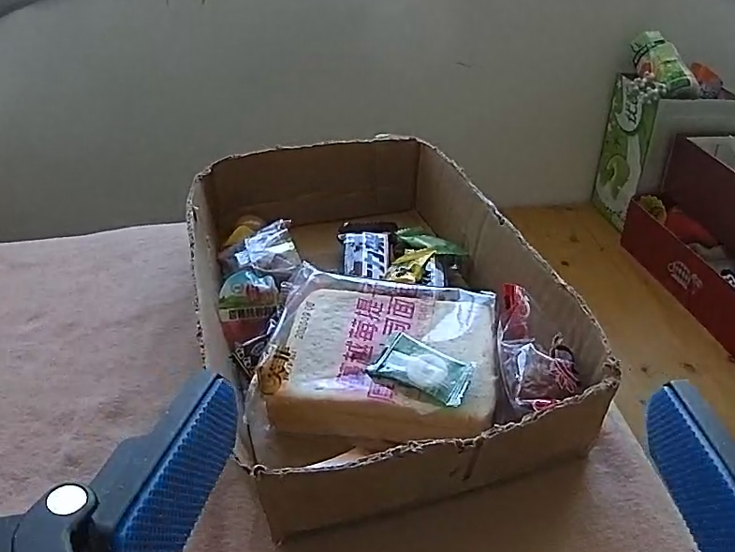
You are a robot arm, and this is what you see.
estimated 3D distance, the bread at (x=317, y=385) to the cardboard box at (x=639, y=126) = 28.9 in
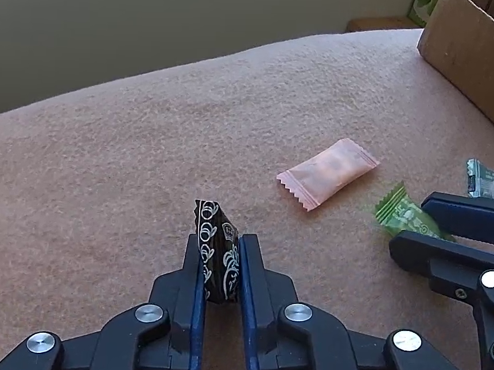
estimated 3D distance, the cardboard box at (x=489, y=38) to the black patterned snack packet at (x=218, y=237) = 7.7 in
